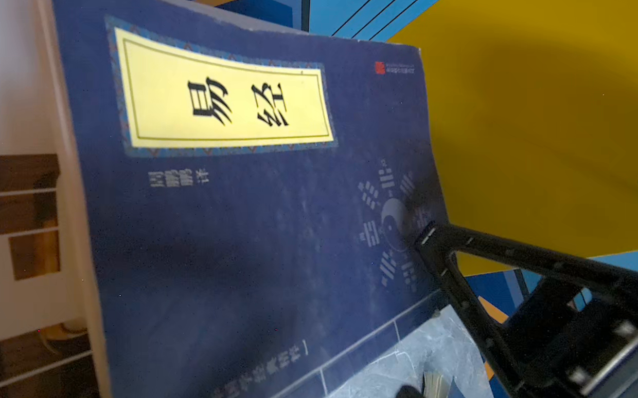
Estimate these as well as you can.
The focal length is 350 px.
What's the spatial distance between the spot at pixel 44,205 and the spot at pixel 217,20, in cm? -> As the crow flies, the spot at pixel 44,205 to the spot at pixel 217,20 is 8.3 cm.
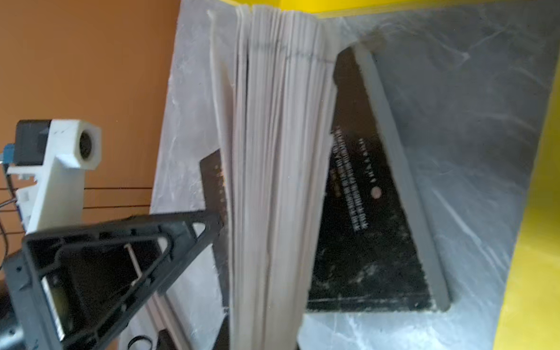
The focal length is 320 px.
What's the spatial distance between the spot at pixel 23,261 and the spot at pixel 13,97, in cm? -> As the crow flies, the spot at pixel 23,261 to the spot at pixel 13,97 is 41.2 cm.
